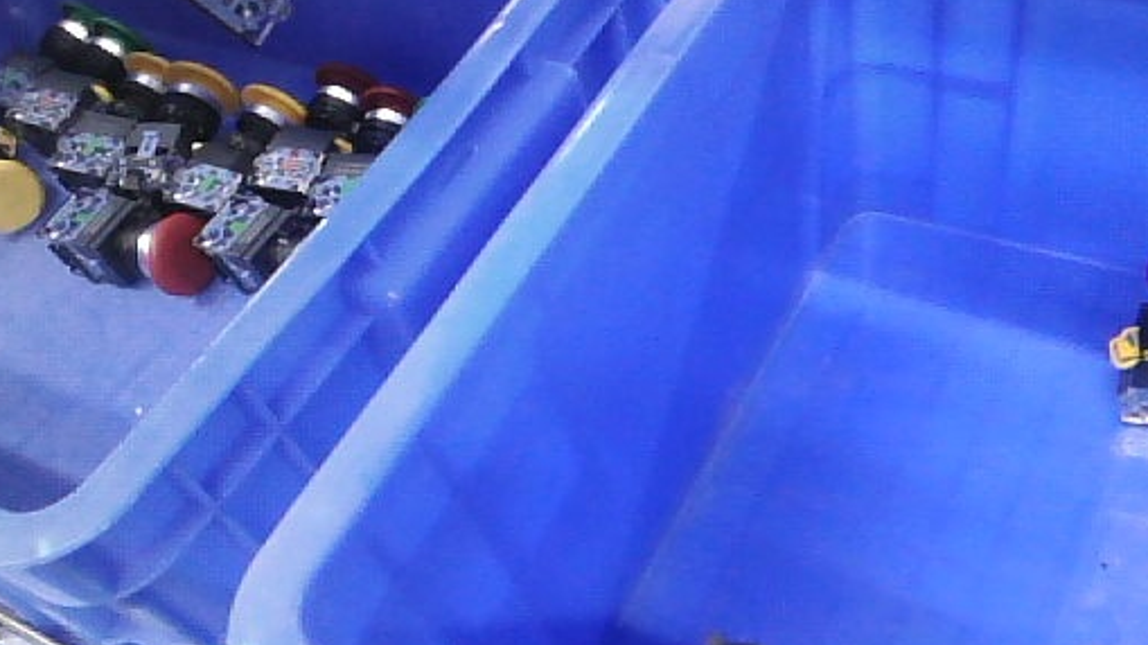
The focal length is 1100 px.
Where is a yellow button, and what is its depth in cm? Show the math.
Position in the image: (10, 192)
Opposite edges: (9, 161), (9, 233)
Size in the image = 233 − 161 = 72 px
Real size ≈ 3.5 cm
Distance = focal length × real size ÷ size in the image = 1100 × 3.5 ÷ 72 = 53.5 cm
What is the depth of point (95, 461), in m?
0.468
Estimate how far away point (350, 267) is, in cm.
29.1
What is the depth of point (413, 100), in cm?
50.7
